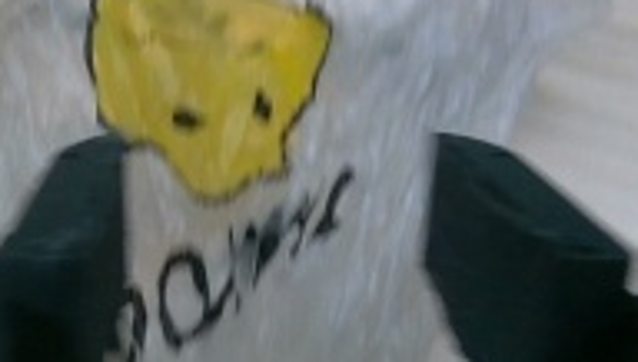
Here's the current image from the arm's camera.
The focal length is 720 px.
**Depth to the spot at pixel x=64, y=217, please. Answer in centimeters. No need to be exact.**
Approximately 8 cm.

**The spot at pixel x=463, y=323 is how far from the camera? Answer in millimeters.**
It's roughly 93 mm from the lens.

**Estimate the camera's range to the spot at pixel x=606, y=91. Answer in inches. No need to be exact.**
9 in.

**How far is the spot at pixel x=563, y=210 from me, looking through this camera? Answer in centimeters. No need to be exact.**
I'd say 8 cm.

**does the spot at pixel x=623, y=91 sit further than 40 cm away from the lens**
Nope

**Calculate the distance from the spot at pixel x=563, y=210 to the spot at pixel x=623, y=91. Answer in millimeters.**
I'd say 169 mm.

